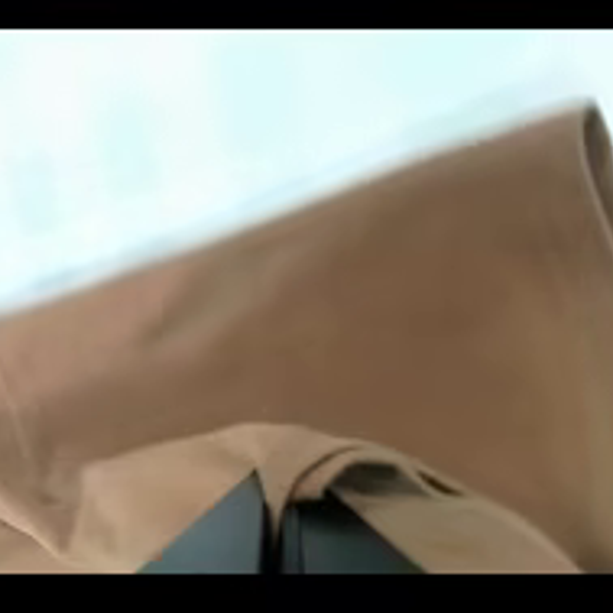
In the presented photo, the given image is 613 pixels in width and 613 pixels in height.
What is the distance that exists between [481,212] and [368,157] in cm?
4.7

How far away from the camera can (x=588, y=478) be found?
0.230 m

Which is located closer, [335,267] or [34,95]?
[335,267]

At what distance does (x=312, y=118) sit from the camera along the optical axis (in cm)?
27.3

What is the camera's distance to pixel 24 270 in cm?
41.1

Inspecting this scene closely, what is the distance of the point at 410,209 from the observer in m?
0.251

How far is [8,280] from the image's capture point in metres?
0.423

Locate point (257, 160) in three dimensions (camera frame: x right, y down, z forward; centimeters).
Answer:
(-1.9, -5.7, 29.3)

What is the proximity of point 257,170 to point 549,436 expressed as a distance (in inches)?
5.75

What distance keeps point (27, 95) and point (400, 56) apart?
0.217 m

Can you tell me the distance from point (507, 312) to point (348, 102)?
9.1 cm

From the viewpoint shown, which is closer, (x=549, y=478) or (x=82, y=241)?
(x=549, y=478)

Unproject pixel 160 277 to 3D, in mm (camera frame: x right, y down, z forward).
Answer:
(-64, -13, 326)

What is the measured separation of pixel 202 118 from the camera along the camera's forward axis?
1.007 feet

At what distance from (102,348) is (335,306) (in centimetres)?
12.9

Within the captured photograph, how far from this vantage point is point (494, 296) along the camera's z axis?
23.9 cm

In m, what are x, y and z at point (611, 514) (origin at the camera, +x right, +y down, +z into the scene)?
(0.092, 0.063, 0.228)

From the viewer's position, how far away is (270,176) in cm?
29.0

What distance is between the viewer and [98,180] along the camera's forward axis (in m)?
0.356

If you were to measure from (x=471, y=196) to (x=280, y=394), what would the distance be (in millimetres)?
104
